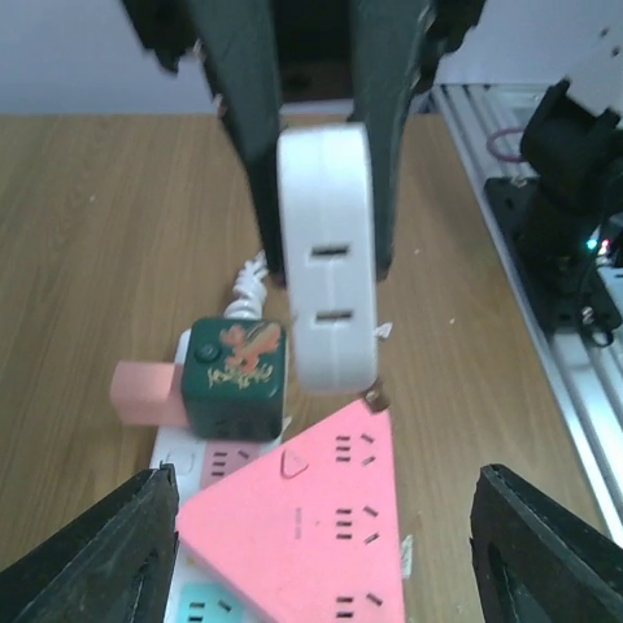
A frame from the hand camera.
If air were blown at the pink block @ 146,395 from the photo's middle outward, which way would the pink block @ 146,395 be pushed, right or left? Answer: left
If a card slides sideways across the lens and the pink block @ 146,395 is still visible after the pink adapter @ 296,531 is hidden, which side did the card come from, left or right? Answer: right
